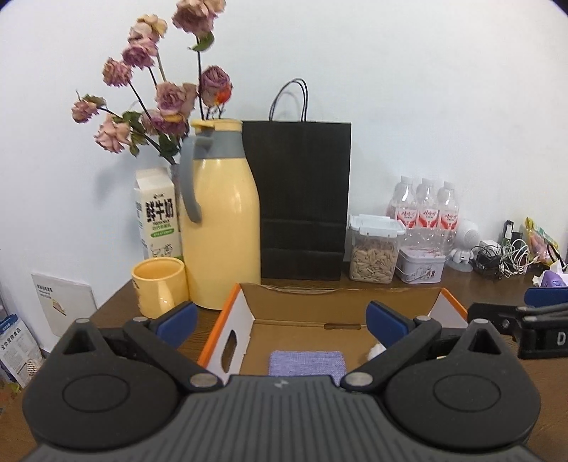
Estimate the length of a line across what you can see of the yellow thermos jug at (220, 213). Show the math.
Real size ≈ 13.3 cm
Edge pixels: (178, 215), (259, 213)
Size in pixels = √((259 - 178)² + (215 - 213)²) = 81 px
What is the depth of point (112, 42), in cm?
51.0
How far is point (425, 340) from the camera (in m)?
0.077
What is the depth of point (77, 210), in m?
0.668
